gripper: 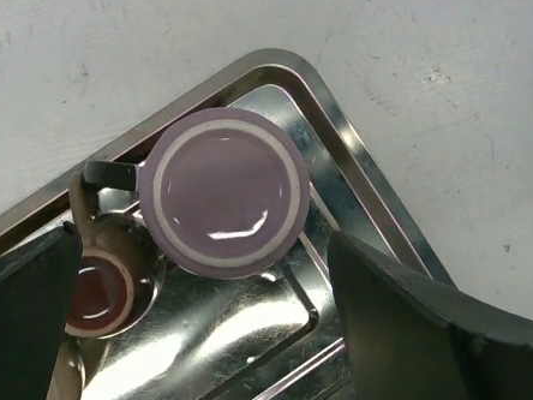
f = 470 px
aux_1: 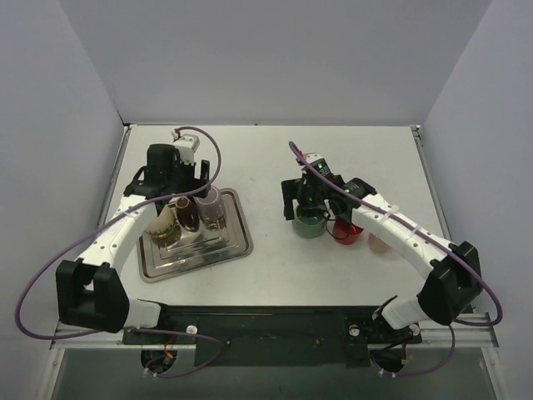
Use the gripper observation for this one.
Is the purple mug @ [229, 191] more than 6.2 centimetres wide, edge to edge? Yes.
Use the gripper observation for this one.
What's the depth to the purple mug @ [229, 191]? About 22.3 centimetres.
